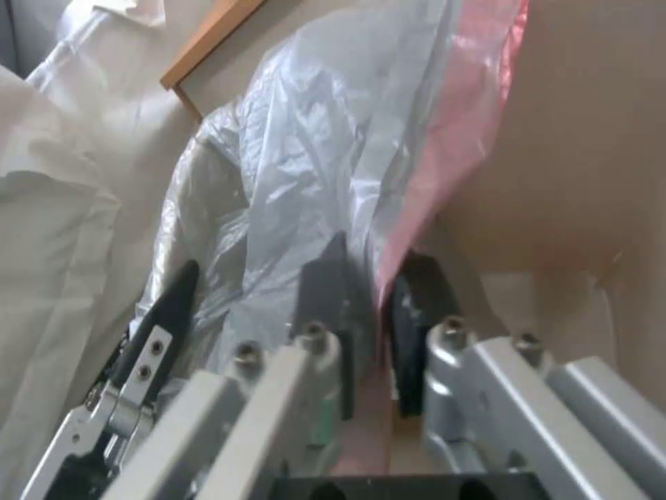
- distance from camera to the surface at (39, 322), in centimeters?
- 32 centimeters.
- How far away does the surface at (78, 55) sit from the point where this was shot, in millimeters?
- 414 millimeters.
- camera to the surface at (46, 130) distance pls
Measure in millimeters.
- 312 millimeters.
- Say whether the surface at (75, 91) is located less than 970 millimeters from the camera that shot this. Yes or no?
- Yes.
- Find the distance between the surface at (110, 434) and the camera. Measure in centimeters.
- 14 centimeters.
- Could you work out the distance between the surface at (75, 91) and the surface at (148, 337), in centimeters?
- 38 centimeters.
